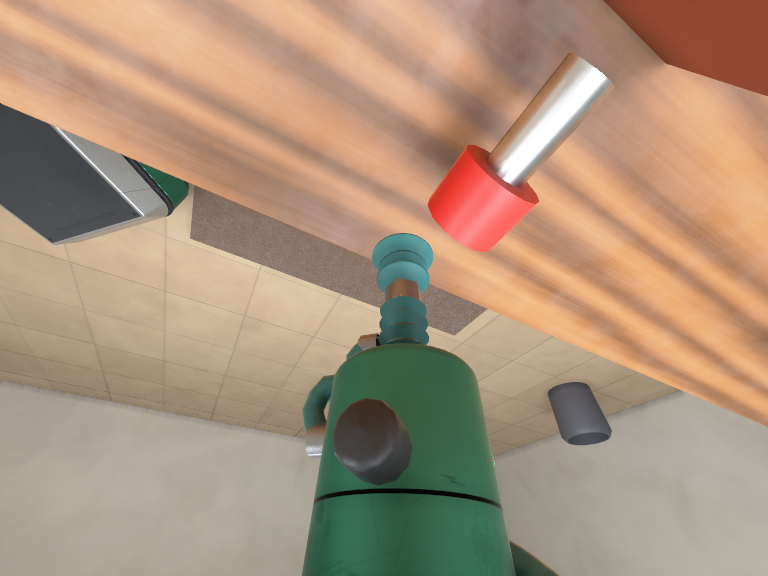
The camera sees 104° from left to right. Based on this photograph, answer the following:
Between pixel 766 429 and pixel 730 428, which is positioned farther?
pixel 730 428

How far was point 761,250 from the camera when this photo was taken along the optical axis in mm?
288

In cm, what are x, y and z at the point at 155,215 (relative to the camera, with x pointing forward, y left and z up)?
(96.2, 72.8, 23.1)

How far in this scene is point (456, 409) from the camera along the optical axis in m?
0.063

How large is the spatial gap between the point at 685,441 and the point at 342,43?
3.019 meters

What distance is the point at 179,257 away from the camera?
138.2 cm

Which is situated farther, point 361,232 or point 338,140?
point 361,232

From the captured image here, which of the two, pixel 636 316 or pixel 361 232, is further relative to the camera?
pixel 636 316

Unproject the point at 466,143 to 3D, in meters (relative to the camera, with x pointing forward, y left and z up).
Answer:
(0.226, -0.062, 0.108)

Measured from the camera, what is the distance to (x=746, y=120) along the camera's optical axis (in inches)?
8.25

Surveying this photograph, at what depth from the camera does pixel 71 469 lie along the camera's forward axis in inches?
87.99

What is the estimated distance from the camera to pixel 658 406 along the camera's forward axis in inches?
87.94

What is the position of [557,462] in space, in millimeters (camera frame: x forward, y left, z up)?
(2734, -1571, -1580)

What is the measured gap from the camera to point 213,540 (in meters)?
2.361

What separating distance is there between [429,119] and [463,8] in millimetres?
60

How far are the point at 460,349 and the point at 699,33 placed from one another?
1.830 m

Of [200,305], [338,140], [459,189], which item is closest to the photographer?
[459,189]

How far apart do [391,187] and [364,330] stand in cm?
153.4

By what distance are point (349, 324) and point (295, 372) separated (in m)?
0.713

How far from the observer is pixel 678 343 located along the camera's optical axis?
1.311ft

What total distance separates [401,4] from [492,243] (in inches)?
5.76

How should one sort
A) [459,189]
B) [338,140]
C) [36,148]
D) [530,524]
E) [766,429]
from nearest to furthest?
[459,189] → [338,140] → [36,148] → [766,429] → [530,524]

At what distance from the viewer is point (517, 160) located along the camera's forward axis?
155mm
